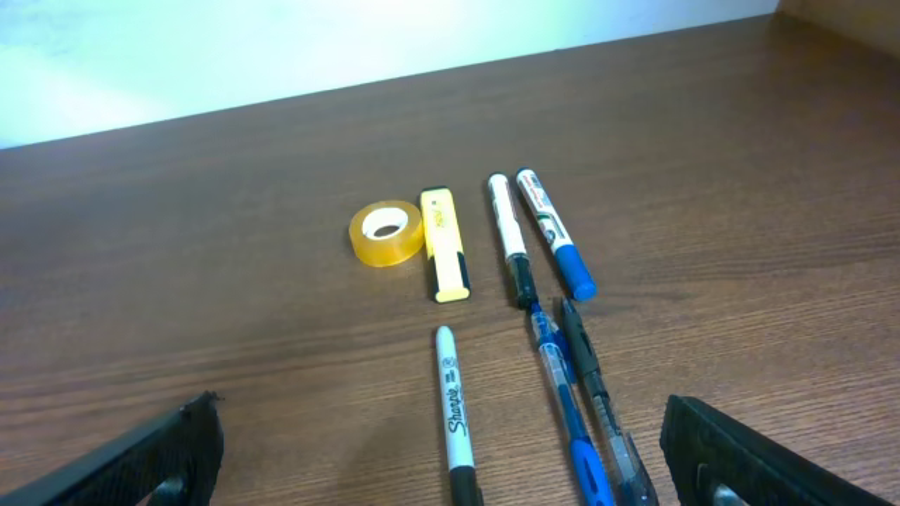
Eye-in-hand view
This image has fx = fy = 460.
[request] If the arms must not cross, with one working from the image's left and the other from its right, which object goes to the left arm, the dark pen at pixel <591, 373> or the Sharpie pen at pixel <450, 408>?
[reply] The Sharpie pen.
[request] If this photo were flipped top-to-bottom, would the blue pen at pixel <564, 408> be to the right or left of the yellow tape roll at pixel <386, 231>?
[reply] Right.
[request] On a mirror-reversed display of this view, which side of the yellow tape roll at pixel <386, 231> would the dark pen at pixel <591, 373> show up on, left or right?
[reply] Left.
[request] After rotating the image 180 degrees, would the yellow tape roll at pixel <386, 231> be shown higher than the blue pen at pixel <564, 408>?
[reply] No.
